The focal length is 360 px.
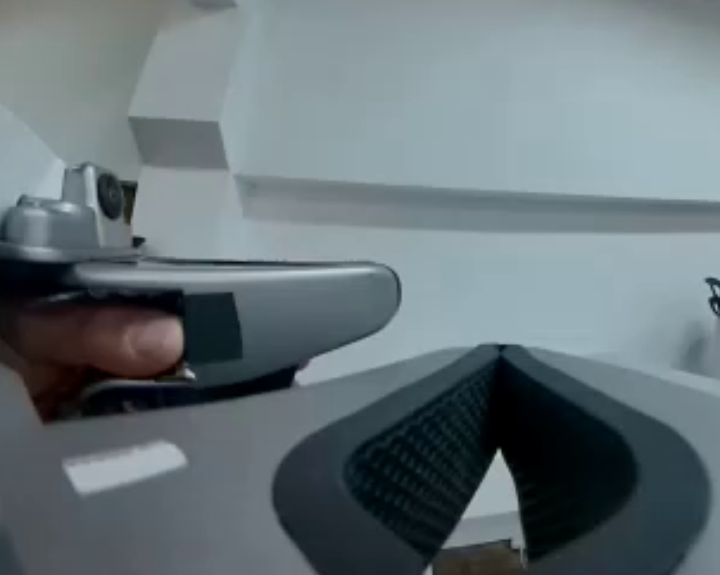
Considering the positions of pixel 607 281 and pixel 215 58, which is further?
pixel 607 281

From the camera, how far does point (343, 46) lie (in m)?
1.393

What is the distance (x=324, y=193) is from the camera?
1570mm

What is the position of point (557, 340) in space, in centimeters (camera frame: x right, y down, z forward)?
(84.1, 28.4, 148.2)

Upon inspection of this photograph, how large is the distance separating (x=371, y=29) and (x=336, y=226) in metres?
0.892

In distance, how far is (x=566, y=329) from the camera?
147.6 centimetres

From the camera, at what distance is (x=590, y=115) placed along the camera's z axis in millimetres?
1289

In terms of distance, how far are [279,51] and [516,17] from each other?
115.9cm

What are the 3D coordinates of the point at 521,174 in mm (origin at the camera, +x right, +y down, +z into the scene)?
(648, -452, 1333)

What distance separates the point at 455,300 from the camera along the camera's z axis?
1526 millimetres

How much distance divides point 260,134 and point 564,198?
133.1 centimetres

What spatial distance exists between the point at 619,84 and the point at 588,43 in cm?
28.4

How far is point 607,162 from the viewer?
4.226 ft

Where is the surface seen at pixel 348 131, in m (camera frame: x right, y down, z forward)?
(-0.076, -0.604, 1.397)

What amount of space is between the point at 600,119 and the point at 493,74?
581 mm

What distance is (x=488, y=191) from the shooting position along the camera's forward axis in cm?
136.6

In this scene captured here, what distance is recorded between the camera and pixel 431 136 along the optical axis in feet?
4.478

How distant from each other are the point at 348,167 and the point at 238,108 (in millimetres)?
489

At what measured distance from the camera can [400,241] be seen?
154.3 centimetres

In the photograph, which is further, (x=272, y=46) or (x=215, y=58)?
(x=272, y=46)
